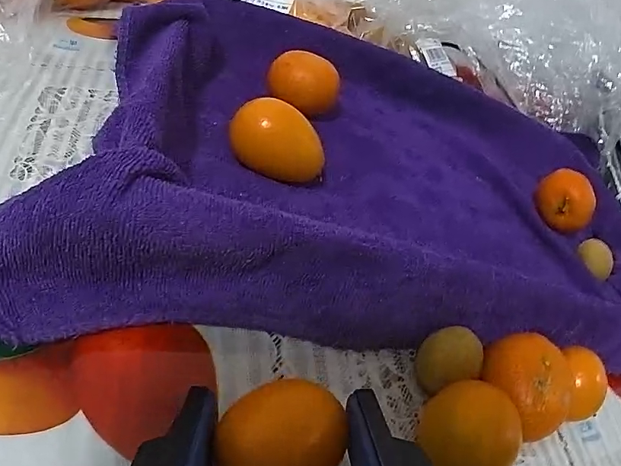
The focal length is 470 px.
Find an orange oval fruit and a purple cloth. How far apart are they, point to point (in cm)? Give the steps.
Orange oval fruit: at (273, 140), depth ~ 18.3 cm
Purple cloth: at (421, 230), depth ~ 21.6 cm
Difference across the image ~ 7.7 cm
Depth difference = 21.6 - 18.3 = 3.3 cm
Straight-line distance = sqrt(difference across the image**2 + depth difference**2) = sqrt(7.7**2 + 3.3**2) = 8.4 cm
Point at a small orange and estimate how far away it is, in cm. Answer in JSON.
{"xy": [523, 364], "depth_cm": 14.5}
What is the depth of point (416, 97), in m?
0.31
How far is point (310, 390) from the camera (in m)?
0.11
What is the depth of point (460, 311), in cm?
15.7
